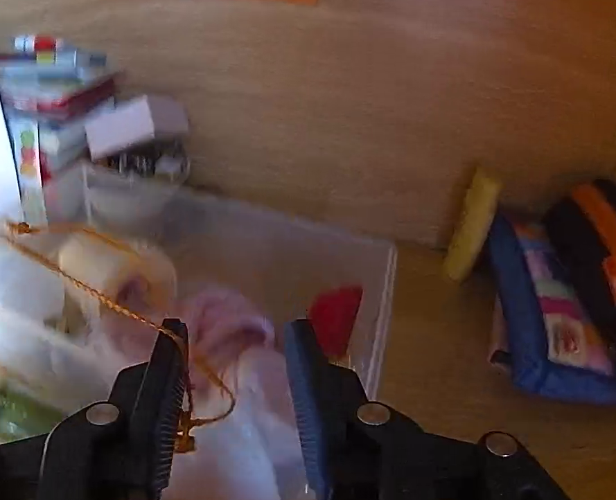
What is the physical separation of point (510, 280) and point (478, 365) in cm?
6.9

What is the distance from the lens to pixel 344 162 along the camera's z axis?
39.6 centimetres

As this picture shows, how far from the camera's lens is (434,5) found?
0.998 ft

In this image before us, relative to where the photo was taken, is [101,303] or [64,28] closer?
[101,303]

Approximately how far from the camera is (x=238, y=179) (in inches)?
16.59

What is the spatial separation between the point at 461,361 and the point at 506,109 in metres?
0.218

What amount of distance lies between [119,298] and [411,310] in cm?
22.9

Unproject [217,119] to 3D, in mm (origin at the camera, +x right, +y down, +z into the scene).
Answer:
(-84, -125, 391)

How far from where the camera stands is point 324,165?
1.316 feet

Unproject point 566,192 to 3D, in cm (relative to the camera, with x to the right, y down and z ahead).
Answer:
(25.9, -5.1, 36.6)

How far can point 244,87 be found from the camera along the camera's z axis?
0.371m

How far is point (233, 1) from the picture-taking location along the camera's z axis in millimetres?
326

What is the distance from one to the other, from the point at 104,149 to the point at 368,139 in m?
0.238

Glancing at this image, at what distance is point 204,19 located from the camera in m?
0.338

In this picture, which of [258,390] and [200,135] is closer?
[258,390]

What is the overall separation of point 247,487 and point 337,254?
164 millimetres

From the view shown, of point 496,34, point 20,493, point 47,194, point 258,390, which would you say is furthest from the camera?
point 496,34

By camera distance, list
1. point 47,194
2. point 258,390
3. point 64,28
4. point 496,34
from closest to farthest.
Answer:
point 258,390
point 47,194
point 496,34
point 64,28

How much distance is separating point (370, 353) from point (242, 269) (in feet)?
0.464

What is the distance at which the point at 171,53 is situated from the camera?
35.9 cm

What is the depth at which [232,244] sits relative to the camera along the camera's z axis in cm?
31.3

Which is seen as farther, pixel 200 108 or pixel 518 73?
pixel 200 108

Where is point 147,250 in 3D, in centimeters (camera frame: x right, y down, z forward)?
(-9.9, 0.1, 25.2)
